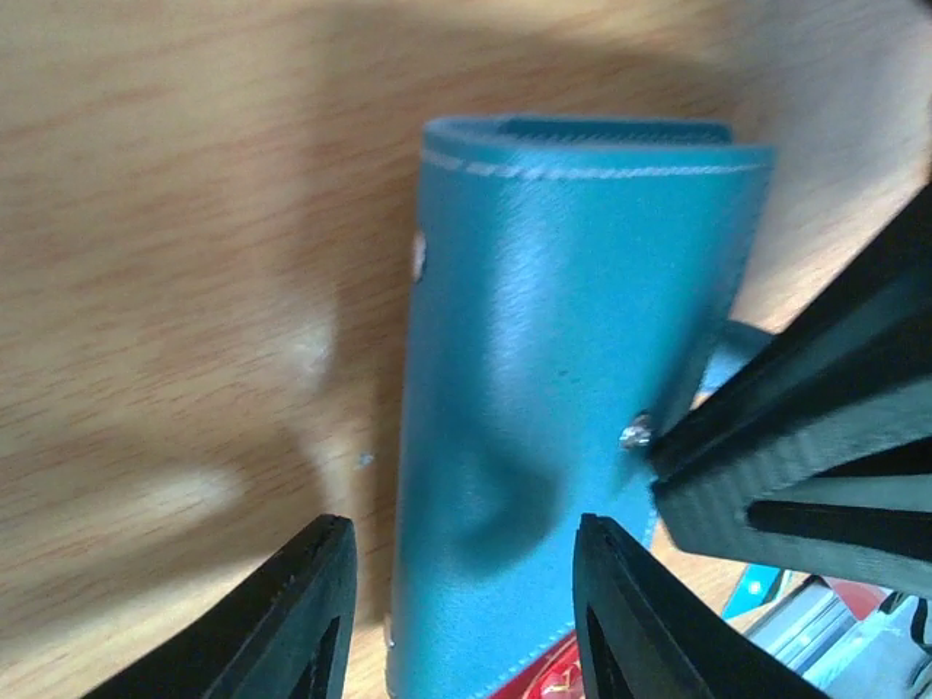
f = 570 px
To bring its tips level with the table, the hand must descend 1.7 cm.
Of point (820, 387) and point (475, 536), point (820, 387) is higher.
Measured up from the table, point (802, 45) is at 0.0 cm.
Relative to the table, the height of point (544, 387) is 1.9 cm.
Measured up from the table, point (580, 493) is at 1.9 cm.
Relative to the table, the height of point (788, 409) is 3.8 cm.
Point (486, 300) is 1.8 cm above the table.
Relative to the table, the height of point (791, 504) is 4.1 cm.
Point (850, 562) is 5.2 cm above the table.
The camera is 7.5 cm above the table.
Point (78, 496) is 0.0 cm above the table.
